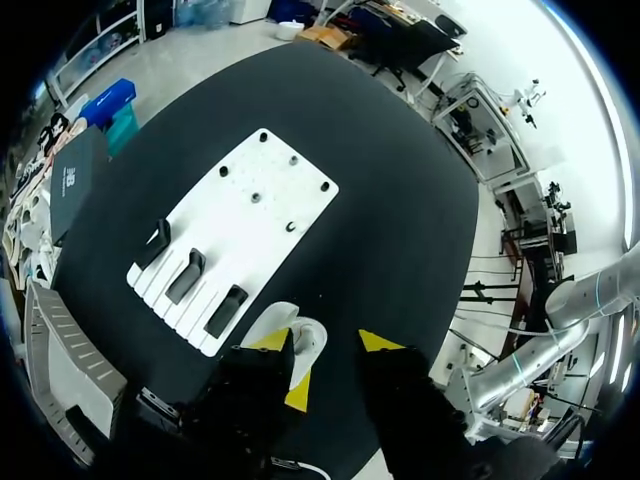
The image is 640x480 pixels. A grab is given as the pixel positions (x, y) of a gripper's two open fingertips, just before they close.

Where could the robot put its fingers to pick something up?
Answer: [[177, 266], [203, 289]]

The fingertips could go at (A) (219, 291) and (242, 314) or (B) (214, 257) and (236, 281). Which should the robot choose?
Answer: A

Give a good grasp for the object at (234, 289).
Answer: [[212, 298], [241, 320]]

